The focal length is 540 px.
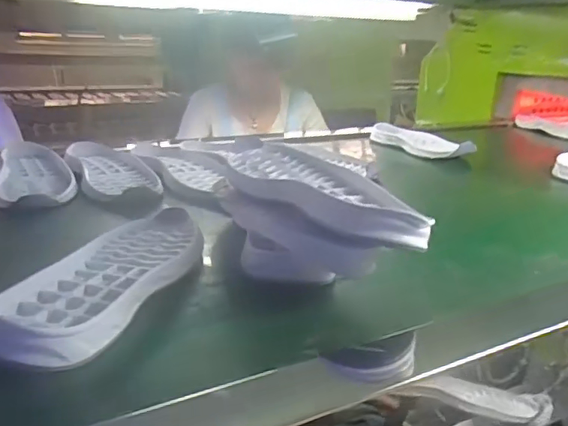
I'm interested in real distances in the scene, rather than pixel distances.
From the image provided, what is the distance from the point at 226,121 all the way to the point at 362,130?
0.514 m

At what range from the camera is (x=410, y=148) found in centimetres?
94.2

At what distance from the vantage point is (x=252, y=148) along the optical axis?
0.564 metres

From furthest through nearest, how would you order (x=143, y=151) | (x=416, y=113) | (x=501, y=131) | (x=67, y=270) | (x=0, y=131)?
(x=416, y=113) → (x=501, y=131) → (x=0, y=131) → (x=143, y=151) → (x=67, y=270)

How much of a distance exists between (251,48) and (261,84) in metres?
0.100

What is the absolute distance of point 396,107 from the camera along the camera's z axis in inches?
63.57

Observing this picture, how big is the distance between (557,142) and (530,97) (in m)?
0.387

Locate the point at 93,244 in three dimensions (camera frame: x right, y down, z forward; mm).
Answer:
(-168, 28, 469)

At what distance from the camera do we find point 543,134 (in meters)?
1.195

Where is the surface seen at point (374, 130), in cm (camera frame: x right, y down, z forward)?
(17.2, -15.9, 104.9)

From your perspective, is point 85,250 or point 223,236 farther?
point 223,236

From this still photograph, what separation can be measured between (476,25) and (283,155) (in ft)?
3.357

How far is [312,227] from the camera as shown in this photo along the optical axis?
1.327ft

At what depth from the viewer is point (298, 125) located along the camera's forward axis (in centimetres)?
153.6

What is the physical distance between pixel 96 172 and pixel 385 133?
0.560 meters

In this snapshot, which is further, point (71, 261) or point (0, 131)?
point (0, 131)

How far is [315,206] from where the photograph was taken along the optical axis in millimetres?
409

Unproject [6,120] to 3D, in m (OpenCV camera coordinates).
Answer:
(-0.613, -0.205, 1.169)

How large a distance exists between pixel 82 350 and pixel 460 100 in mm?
1314

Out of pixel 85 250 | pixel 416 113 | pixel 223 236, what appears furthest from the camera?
pixel 416 113

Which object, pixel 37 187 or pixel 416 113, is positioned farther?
pixel 416 113

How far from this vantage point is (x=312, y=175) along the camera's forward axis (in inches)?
20.22

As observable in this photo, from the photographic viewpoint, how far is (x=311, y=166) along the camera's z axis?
1.768ft
